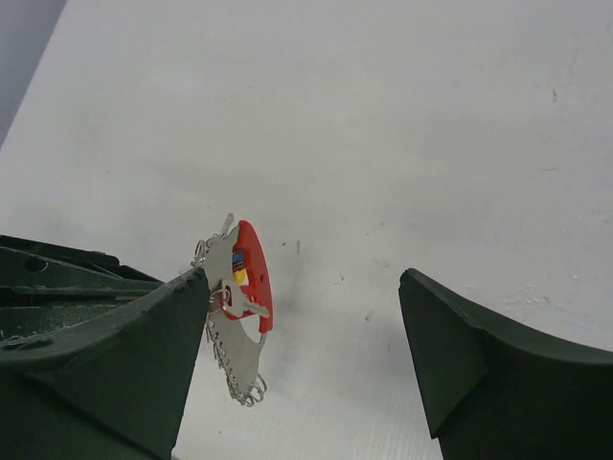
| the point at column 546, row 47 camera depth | 13.1in. |
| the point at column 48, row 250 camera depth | 8.4in. |
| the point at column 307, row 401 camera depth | 13.0in. |
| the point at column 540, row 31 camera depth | 13.3in. |
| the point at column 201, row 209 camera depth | 17.1in. |
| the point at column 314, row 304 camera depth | 13.9in. |
